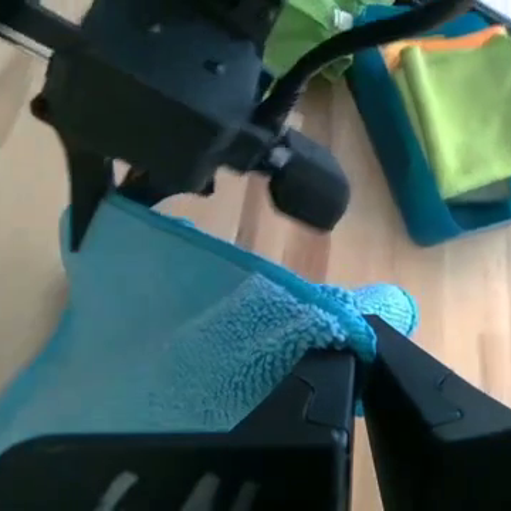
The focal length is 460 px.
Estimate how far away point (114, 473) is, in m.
0.04
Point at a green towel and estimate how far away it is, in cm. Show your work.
Location: (476, 108)
Opposite edges: (452, 50), (506, 178)
Size in pixels = √((506 − 452)² + (178 − 50)²) = 139 px
Real size ≈ 14.2 cm
Depth = focal length × real size ÷ size in pixels = 460 × 14.2 ÷ 139 = 47.0 cm
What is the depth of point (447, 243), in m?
0.50
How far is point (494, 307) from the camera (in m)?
0.50
